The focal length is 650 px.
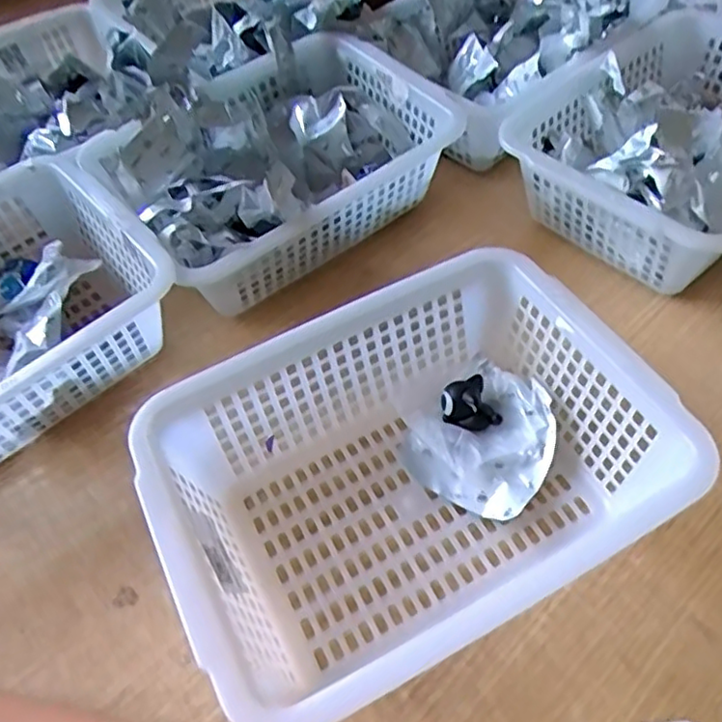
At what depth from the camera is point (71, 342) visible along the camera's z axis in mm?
396

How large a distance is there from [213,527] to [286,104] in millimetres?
378

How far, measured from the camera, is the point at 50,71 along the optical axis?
733 millimetres

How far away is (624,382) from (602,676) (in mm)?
156

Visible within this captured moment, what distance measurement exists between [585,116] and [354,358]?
1.029ft

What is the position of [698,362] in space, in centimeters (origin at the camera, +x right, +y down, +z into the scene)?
(23.7, 0.1, 45.8)

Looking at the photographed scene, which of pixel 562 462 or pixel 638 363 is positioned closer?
pixel 638 363

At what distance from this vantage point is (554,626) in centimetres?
36.0

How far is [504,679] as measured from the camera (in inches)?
13.64

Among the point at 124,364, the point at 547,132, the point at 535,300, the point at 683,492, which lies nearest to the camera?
the point at 683,492

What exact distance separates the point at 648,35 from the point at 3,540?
0.652 metres

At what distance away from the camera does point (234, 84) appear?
0.584 metres

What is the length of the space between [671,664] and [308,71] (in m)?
0.543

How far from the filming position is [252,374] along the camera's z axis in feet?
1.257

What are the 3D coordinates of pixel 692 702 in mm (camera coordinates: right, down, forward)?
(169, 174, 331)

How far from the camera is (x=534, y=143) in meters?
0.521

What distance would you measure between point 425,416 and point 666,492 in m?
0.158

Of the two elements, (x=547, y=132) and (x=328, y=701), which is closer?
(x=328, y=701)

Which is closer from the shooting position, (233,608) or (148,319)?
(233,608)

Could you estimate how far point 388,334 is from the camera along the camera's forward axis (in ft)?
1.361

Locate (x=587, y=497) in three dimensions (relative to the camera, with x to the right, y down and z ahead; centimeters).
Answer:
(13.8, 8.3, 39.6)

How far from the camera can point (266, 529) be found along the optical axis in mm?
402

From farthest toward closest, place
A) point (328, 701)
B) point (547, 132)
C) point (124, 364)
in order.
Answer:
point (547, 132) → point (124, 364) → point (328, 701)
